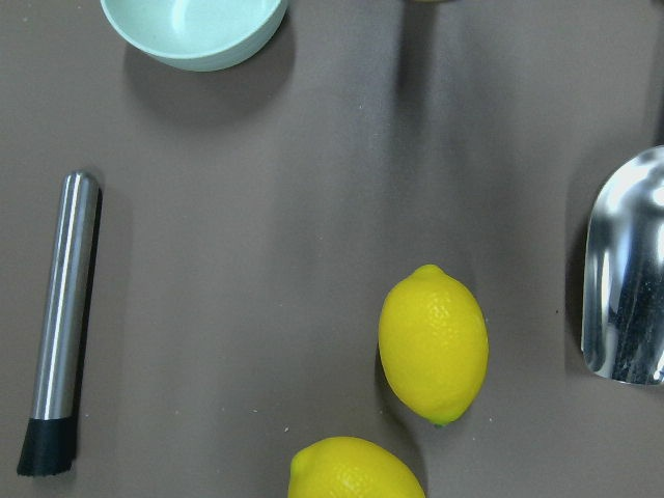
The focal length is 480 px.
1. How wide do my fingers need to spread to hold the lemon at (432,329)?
Best guess: 73 mm.
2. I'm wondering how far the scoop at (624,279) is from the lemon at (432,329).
Just about 140 mm.
